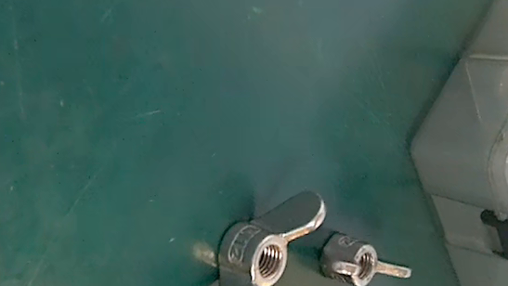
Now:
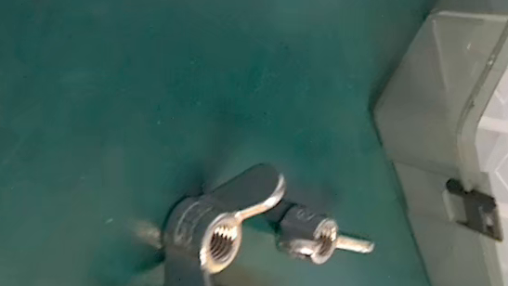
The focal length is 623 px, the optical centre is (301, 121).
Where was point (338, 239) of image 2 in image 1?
[377, 264]
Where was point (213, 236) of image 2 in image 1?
[261, 255]
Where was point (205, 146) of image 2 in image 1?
[254, 176]
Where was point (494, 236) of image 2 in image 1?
out of view
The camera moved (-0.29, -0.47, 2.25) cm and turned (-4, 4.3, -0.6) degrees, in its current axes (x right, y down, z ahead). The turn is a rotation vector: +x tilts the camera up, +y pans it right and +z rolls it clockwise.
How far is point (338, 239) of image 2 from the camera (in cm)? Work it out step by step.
In image 1: (377, 264)
Lens distortion: small, but non-square pixels can throw off triangulation
Depth by eye: about 24.1 cm
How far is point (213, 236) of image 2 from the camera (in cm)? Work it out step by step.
In image 1: (261, 255)
Lens distortion: small, but non-square pixels can throw off triangulation
Depth by eye: about 18.8 cm
